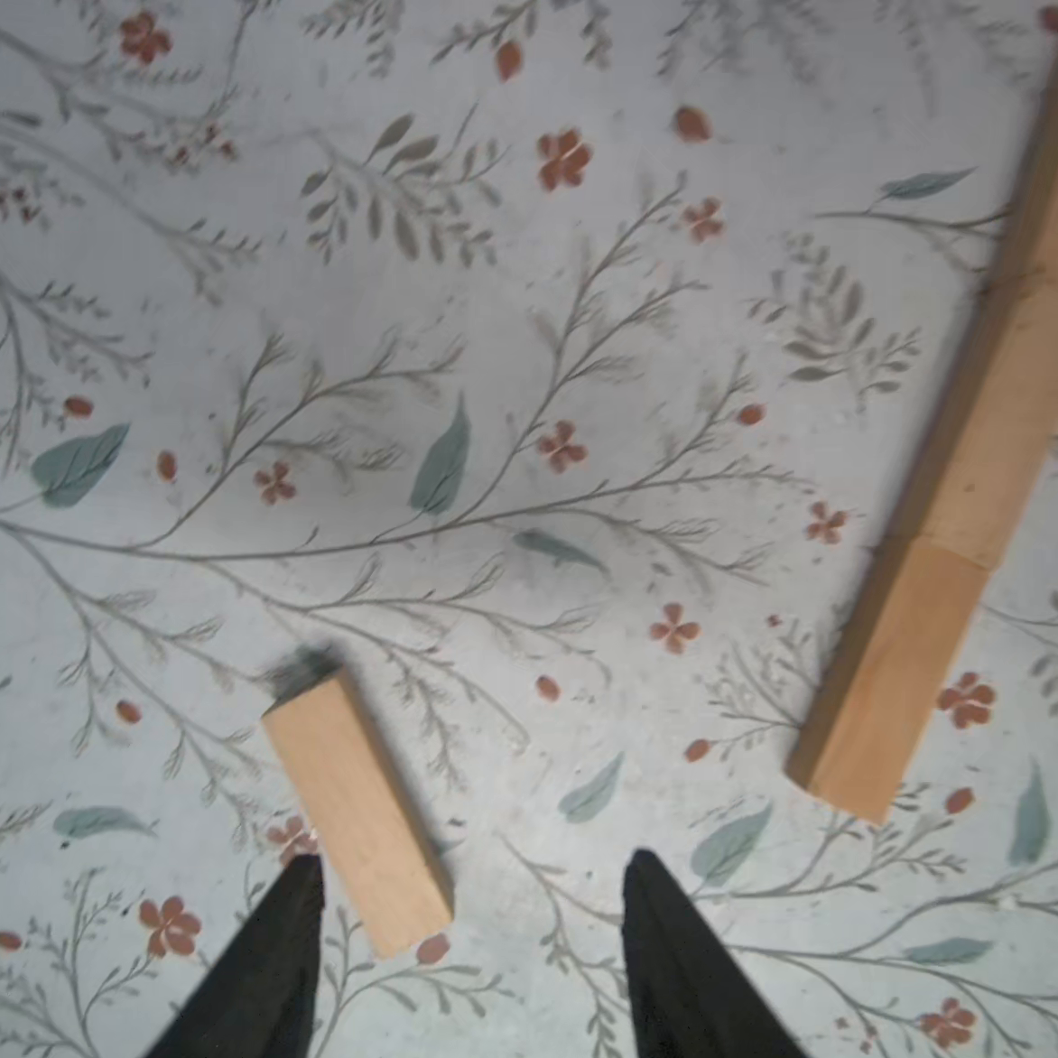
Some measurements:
If the loose tan block located at <357, 810> were slid straight up to the top edge of the photo, would it still be in the left half?

yes

For a person standing where the camera is and facing the same way, which hand, right or left, is nearer to the loose tan block located at <357, 810>?

left

